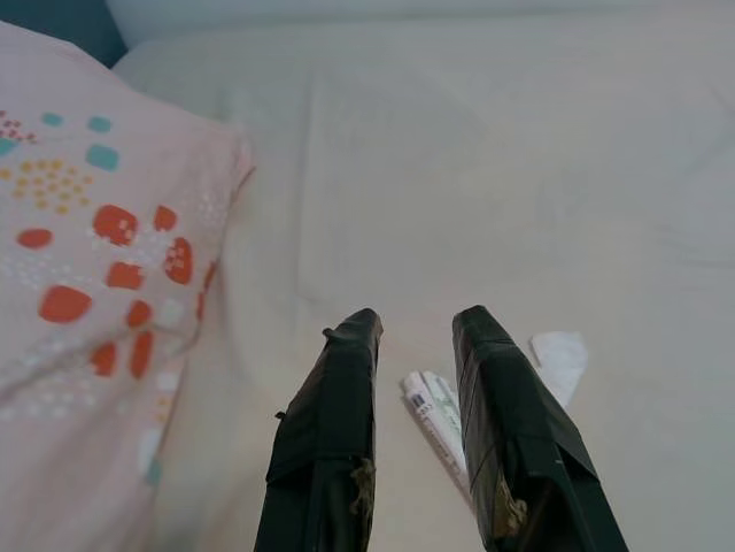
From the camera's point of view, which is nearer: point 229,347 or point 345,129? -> point 229,347
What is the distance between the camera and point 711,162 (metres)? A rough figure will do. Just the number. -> 0.52
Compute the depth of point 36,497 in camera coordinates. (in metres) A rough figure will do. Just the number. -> 0.26
